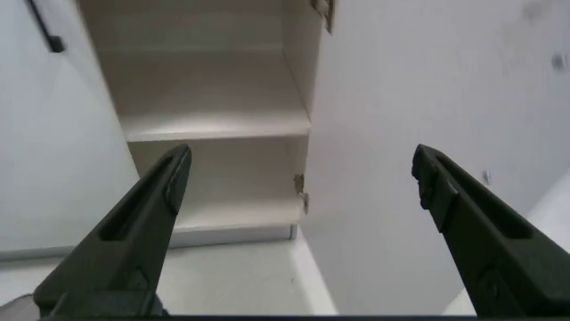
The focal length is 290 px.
> How far from the camera would you say point column 266, row 290 is?
0.750 m.
> Point column 345, row 255 is how far from the camera?
0.523 m.
> Work out which of point column 468, row 116 and point column 337, row 209 is closer to the camera.
Point column 468, row 116.
> Determine the distance from point column 532, row 173 to point column 345, row 255.
0.369 m.
